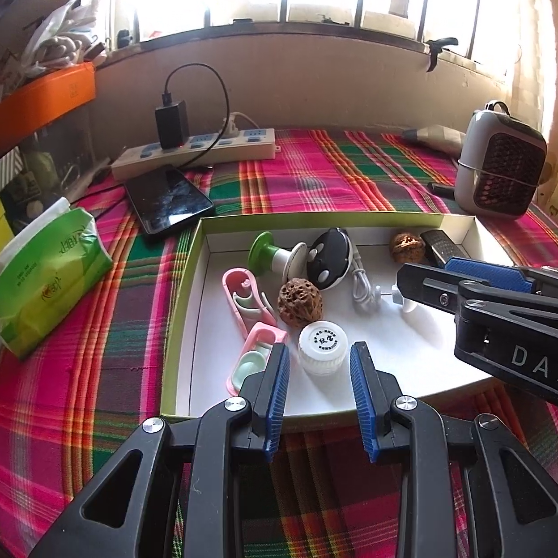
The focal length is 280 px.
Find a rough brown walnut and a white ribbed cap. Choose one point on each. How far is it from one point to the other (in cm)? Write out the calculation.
Rough brown walnut: pixel (300, 298), depth ~ 15.6 cm
White ribbed cap: pixel (322, 340), depth ~ 14.8 cm
Offset in the image plane ~ 2.6 cm
Depth offset = 15.6 - 14.8 = 0.8 cm
Straight-line distance = sqrt(offset in the image plane**2 + depth offset**2) = sqrt(2.6**2 + 0.8**2) = 2.7 cm
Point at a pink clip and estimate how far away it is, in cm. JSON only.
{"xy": [263, 336], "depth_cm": 14.8}
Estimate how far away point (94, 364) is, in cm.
13.8
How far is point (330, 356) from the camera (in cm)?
14.2
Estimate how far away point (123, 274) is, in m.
0.194
